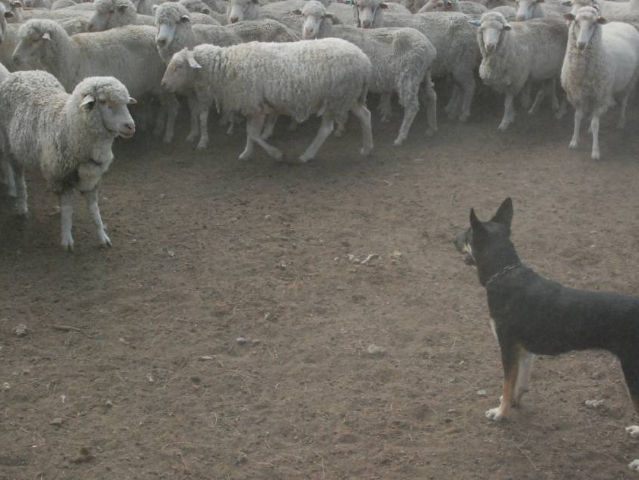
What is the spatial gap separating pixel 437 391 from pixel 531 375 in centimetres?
67

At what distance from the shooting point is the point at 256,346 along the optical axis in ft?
18.4

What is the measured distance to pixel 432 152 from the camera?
370 inches

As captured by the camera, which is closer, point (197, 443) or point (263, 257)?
point (197, 443)

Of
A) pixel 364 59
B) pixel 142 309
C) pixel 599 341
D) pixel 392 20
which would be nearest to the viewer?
pixel 599 341

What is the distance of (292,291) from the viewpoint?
20.8 feet

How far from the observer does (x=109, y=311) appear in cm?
606

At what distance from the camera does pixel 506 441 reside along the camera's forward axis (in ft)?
15.1

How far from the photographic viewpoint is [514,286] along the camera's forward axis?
4.36 meters

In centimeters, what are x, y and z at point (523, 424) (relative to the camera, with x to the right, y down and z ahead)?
(122, 110, 473)

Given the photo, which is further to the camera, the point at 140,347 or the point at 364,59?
the point at 364,59

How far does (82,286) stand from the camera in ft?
21.1

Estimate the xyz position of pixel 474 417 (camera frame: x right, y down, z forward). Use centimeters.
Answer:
(94, 107, 481)

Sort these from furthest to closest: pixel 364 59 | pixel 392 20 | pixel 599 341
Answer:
1. pixel 392 20
2. pixel 364 59
3. pixel 599 341

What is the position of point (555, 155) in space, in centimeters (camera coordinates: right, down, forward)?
(273, -97, 912)

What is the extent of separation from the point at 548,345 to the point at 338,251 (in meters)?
3.01

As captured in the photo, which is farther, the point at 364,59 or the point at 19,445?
the point at 364,59

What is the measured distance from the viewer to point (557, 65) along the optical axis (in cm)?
1012

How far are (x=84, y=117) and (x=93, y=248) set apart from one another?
1.19m

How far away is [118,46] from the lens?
955 centimetres

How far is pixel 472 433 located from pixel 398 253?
8.23 feet

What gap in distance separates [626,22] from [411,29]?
3.01 m

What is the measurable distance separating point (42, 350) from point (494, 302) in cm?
314
